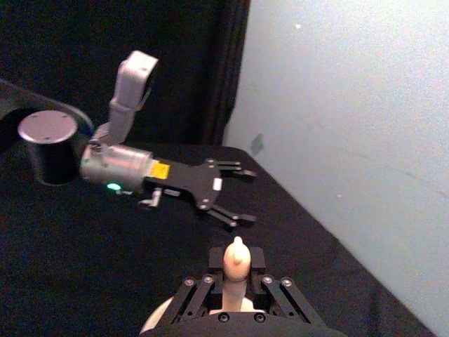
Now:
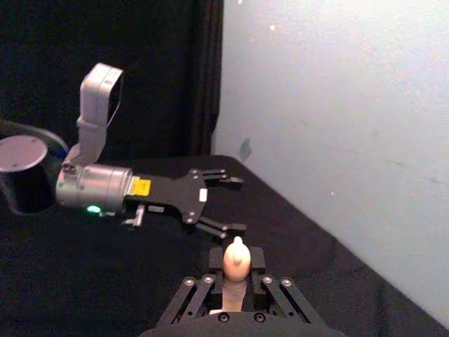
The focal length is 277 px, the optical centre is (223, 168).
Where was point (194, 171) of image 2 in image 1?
[210, 161]
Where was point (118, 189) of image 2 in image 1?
[139, 171]
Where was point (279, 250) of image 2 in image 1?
[282, 244]
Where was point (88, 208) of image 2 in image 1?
[109, 185]
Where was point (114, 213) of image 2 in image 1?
[131, 192]
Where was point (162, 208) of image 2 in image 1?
[178, 193]
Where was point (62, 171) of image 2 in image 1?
[89, 148]
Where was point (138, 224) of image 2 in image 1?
[154, 205]
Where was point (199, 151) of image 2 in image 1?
[211, 140]
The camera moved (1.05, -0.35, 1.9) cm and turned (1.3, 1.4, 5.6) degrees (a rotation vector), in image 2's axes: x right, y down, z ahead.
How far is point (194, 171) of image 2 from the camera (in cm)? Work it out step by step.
In image 1: (210, 161)
Lens distortion: small
Corrected for the turn = (210, 161) rotated by (-1.3, -1.4, -5.6) degrees = (203, 169)
Parallax in x = 203 - 194 = 9 px, too small to triangulate
Depth: about 37.5 cm
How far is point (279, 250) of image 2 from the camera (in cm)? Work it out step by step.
In image 1: (282, 244)
Lens distortion: small
Corrected for the turn = (282, 244) rotated by (-1.3, -1.4, -5.6) degrees = (283, 245)
Parallax in y = 245 - 250 = -5 px, too small to triangulate
Depth: about 47.9 cm
